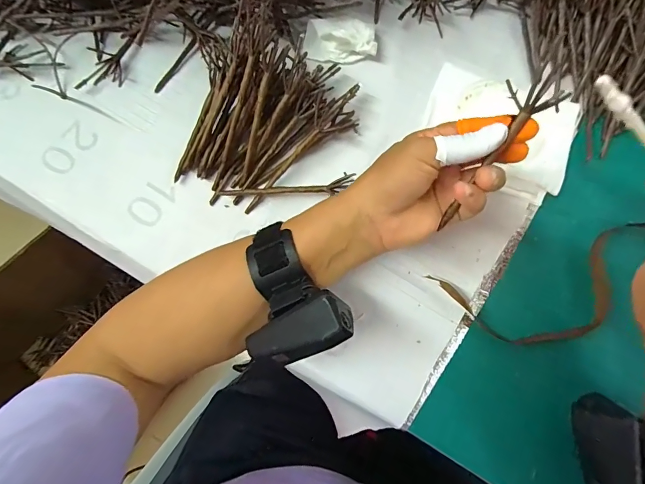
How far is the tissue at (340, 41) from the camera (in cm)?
37.4
